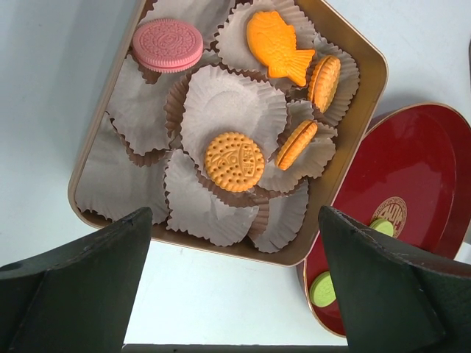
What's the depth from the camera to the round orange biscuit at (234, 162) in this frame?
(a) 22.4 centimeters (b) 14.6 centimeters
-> a
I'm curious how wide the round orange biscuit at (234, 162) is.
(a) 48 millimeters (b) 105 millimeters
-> a
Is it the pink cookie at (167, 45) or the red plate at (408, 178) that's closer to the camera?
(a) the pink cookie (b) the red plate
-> a
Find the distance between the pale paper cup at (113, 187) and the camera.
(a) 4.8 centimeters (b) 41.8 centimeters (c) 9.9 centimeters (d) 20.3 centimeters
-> d
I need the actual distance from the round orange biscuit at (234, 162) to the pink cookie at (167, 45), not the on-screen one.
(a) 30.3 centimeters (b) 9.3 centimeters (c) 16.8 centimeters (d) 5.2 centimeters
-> b
